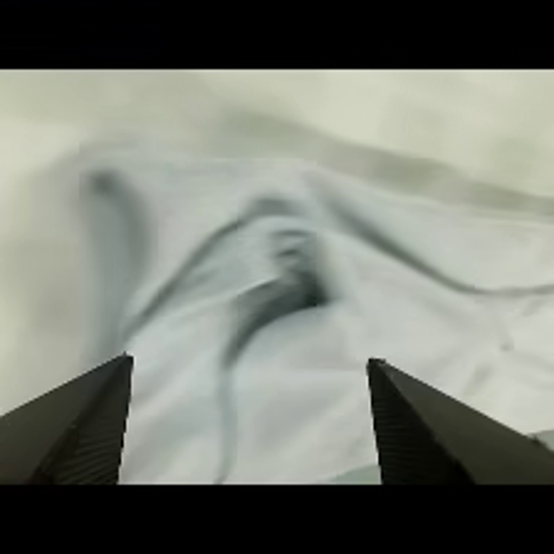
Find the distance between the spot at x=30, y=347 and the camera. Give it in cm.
22.3 cm
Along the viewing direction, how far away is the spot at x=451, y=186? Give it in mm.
306 mm
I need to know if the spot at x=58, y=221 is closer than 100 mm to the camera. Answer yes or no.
No
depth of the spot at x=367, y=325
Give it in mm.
323 mm
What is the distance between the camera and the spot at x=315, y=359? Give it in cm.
31.3 cm
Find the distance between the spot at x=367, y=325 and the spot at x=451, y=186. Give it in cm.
8.5 cm
